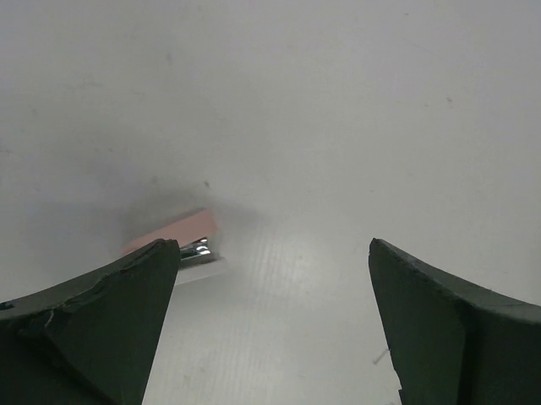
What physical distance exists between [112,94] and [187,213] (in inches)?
3.65

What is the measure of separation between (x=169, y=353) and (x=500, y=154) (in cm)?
34.6

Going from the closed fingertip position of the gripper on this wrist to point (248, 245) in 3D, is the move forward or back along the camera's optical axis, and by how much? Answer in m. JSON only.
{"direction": "forward", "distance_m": 0.092}

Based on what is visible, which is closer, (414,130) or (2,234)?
(2,234)

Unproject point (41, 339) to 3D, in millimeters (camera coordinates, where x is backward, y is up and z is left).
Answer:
(-65, -26, 45)

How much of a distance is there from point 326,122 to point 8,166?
0.713 feet

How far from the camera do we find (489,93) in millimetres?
320

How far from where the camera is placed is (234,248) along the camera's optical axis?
23.8 cm

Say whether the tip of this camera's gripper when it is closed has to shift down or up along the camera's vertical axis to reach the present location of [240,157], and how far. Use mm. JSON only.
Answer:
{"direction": "up", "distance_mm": 53}

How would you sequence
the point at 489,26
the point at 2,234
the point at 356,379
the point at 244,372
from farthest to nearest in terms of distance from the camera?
the point at 489,26 > the point at 356,379 > the point at 244,372 > the point at 2,234

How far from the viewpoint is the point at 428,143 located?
0.295m

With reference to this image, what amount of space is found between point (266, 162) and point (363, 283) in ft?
0.414

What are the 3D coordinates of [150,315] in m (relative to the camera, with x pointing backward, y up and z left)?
(-0.120, -0.040, 0.044)

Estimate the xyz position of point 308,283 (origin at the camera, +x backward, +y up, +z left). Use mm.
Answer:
(-255, -60, -29)

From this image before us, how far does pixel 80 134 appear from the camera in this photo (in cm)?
21.0

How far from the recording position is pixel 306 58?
0.260 meters

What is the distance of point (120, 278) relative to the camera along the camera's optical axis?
97 mm

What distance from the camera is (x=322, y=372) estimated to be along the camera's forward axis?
0.257 metres

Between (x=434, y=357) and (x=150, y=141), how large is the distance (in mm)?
202

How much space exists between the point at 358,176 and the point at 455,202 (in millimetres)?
105

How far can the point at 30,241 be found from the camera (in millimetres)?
200

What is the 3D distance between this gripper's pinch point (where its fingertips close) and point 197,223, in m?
0.087

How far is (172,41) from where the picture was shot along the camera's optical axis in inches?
9.02

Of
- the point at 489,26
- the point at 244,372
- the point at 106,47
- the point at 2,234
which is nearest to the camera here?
the point at 2,234

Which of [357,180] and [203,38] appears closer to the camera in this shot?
[203,38]

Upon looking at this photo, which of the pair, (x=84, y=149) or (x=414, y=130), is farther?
(x=414, y=130)

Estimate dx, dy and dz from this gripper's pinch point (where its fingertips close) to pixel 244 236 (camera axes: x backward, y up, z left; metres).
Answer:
(-0.092, -0.004, 0.019)
